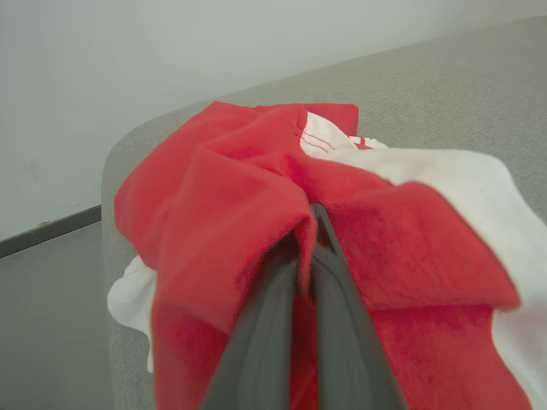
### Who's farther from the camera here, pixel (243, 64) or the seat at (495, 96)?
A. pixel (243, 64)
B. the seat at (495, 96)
A.

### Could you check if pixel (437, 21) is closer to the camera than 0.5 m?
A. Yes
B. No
B.

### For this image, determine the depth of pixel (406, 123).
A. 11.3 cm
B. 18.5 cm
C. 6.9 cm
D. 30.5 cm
D.

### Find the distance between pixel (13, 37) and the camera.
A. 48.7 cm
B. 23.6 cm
A.

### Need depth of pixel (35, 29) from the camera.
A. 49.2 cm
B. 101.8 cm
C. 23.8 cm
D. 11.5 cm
A.

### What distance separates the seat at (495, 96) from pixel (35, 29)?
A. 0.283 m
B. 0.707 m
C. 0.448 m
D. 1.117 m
B.

